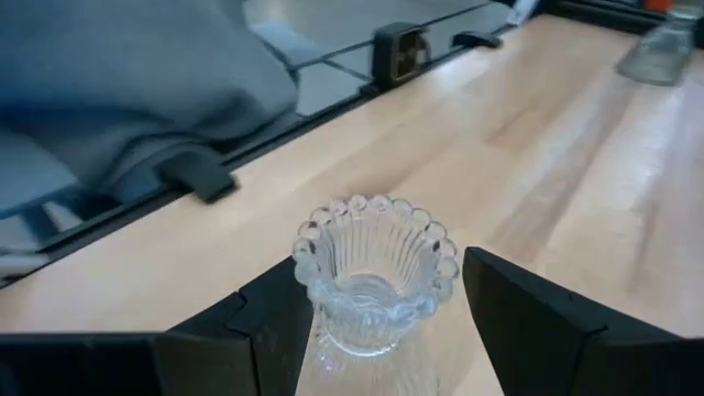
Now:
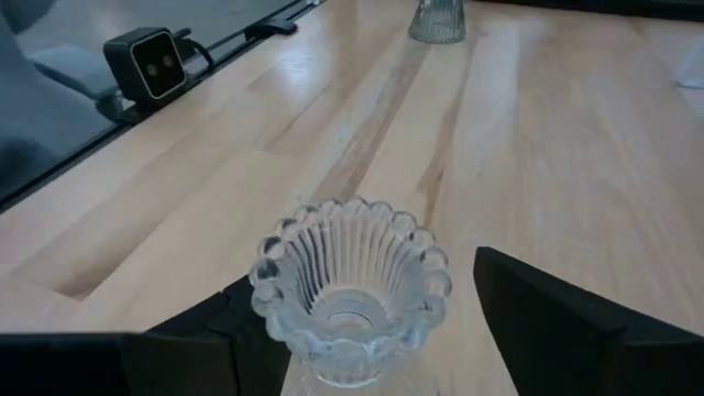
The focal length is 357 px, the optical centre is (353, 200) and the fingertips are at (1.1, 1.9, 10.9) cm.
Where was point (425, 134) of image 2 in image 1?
[638, 165]
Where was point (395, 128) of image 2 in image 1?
[607, 152]
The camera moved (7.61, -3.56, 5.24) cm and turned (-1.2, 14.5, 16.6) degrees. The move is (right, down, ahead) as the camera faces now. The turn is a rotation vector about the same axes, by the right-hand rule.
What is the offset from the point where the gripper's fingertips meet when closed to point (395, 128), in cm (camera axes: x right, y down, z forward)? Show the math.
Match in image 1: (607, 152)
Lens distortion: small
Corrected for the turn = (607, 152) rotated by (1.2, -14.5, -16.6) degrees = (470, 101)
Parallax in x = 470 − 395 = 75 px
Pixels from centre = 470 − 353 = 117 px
Depth = (focal length × move right − pixels from centre × move ahead) / parallax = (357 × 7.61 − 117 × 5.24) / 75 = (2716.77 − 613.08) / 75 = 2103.69 / 75 = 28.0 cm
Right of the camera = (x − centre x) × depth / focal length = (395 − 353) × 28.0 / 357 = 3.3 cm
Down from the camera = (y − centre y) × depth / focal length = (128 − 200) × 28.0 / 357 = -5.6 cm
From the fingertips = (right, down, depth) − fingertips = (3.3, -5.6, 28.0) − (1.1, 1.9, 10.9) = (2.2, -7.5, 17.1) cm
Would the fingertips close on that exact spot? no
